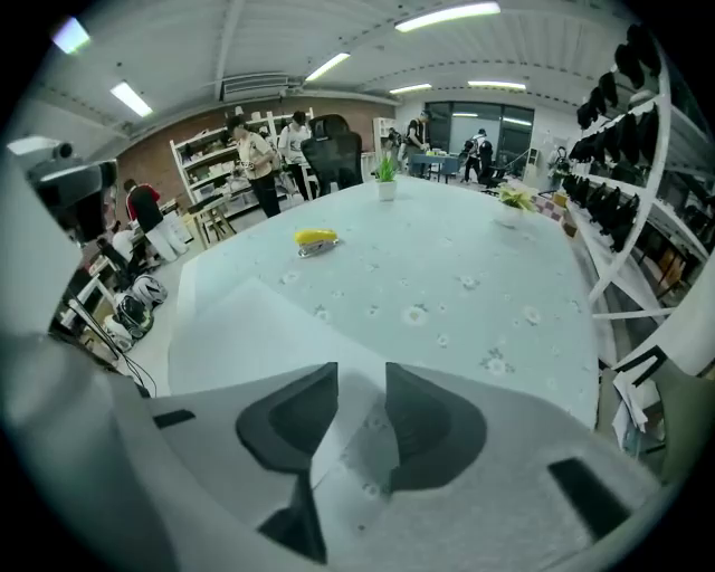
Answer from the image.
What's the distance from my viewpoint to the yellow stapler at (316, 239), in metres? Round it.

0.23 metres

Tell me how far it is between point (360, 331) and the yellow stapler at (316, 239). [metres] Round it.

0.15 metres

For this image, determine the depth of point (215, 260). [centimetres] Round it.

26 centimetres

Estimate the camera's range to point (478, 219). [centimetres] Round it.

29 centimetres

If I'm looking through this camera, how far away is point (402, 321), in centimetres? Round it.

15 centimetres

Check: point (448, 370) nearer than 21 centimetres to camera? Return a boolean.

True

